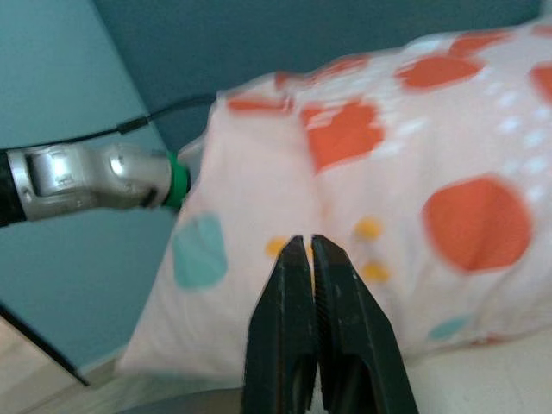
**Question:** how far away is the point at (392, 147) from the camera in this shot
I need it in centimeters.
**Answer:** 21.0 centimeters

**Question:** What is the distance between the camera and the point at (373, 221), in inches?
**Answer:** 7.6 inches

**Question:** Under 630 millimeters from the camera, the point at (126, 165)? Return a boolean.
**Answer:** true

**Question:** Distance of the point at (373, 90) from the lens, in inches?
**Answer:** 10.2 inches

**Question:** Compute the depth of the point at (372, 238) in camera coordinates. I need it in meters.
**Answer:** 0.193 meters

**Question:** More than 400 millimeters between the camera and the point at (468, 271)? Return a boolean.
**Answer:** false

